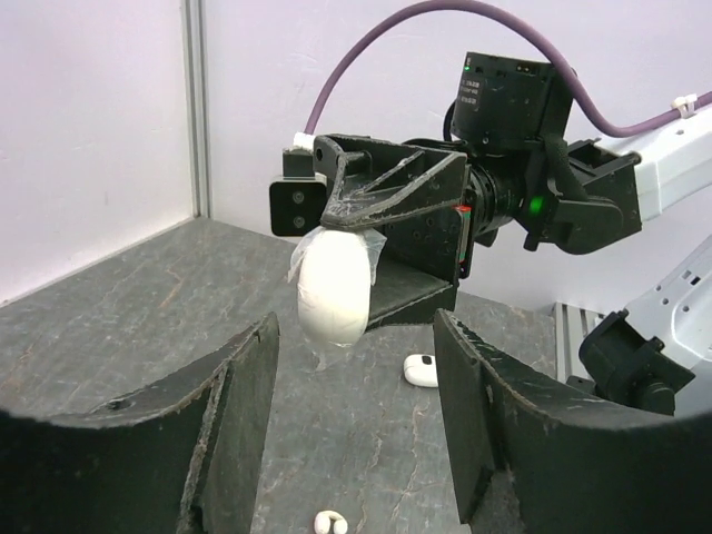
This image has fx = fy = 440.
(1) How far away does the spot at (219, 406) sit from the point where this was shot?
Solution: 87mm.
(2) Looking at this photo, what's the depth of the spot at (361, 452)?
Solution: 437mm.
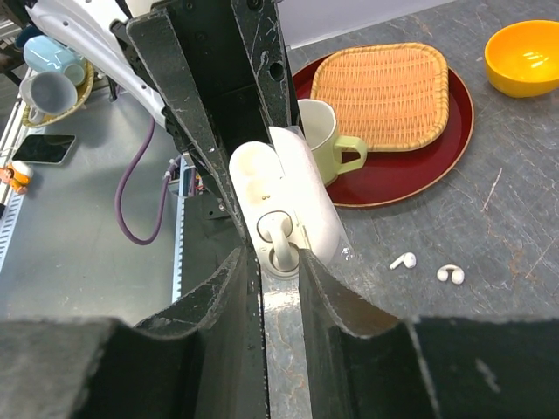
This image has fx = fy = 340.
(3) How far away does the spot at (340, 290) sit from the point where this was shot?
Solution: 99mm.
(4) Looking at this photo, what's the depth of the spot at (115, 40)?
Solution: 310mm.
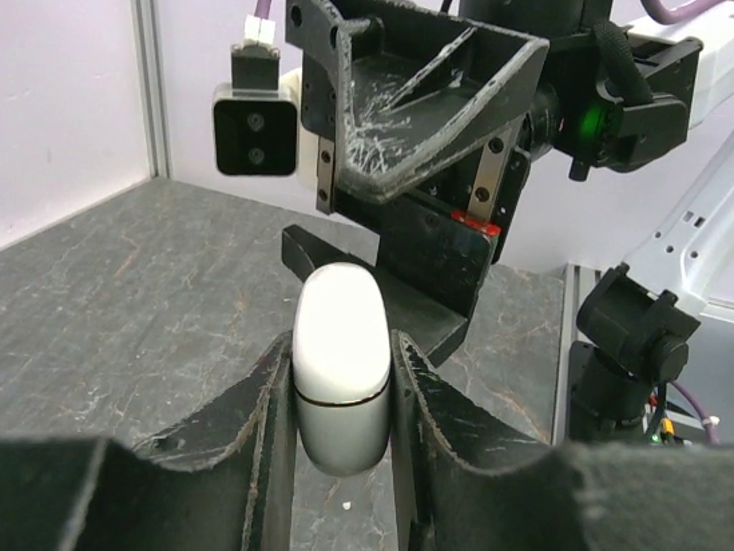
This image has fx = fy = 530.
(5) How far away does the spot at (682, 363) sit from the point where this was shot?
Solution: 448mm.
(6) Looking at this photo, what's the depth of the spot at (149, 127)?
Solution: 911mm.
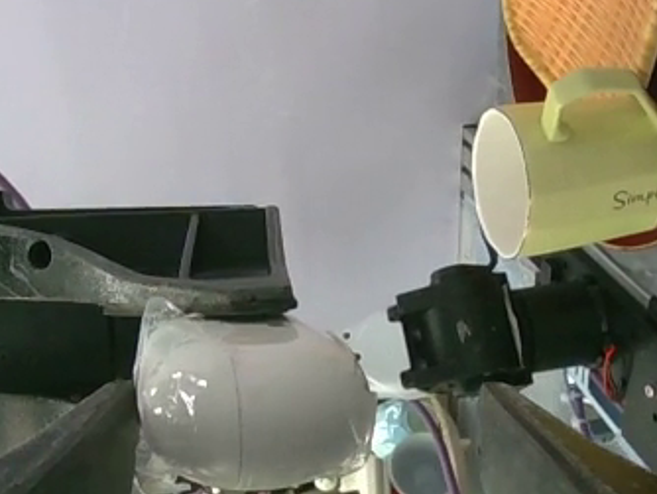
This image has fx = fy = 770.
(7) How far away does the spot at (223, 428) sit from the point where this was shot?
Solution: 118mm.
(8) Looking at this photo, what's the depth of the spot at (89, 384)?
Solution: 223mm.
